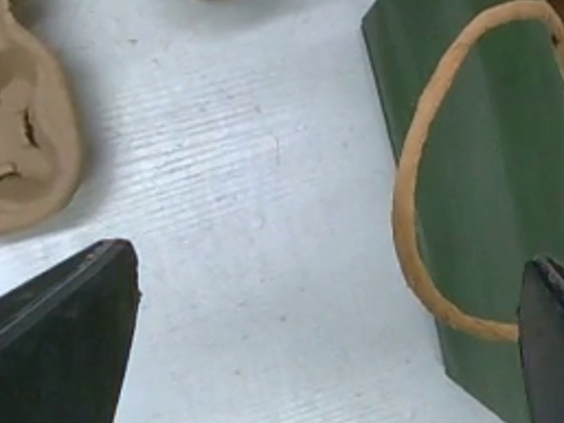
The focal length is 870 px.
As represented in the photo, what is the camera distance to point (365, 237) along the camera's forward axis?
19.89 inches

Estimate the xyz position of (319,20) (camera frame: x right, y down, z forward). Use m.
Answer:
(0.022, -0.113, 0.504)

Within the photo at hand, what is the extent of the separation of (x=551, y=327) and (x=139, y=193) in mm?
398

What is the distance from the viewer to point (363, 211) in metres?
0.51

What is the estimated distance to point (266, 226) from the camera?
503mm

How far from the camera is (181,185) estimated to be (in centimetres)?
50.1

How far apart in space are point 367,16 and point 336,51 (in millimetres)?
40

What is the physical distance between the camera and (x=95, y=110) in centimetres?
49.9

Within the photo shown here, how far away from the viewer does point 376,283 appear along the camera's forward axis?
50.6 cm

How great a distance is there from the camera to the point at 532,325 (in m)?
0.13

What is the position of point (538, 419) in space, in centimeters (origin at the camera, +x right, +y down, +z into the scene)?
(3.9, 3.2, 13.0)

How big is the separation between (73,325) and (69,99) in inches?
13.20

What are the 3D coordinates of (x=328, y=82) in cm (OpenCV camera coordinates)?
(2.8, -7.6, 50.4)

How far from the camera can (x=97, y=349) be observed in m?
0.13

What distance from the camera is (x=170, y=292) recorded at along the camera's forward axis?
1.643 feet

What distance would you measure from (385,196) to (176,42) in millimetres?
150

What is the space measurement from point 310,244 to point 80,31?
179 millimetres

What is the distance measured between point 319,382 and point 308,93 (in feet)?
0.55
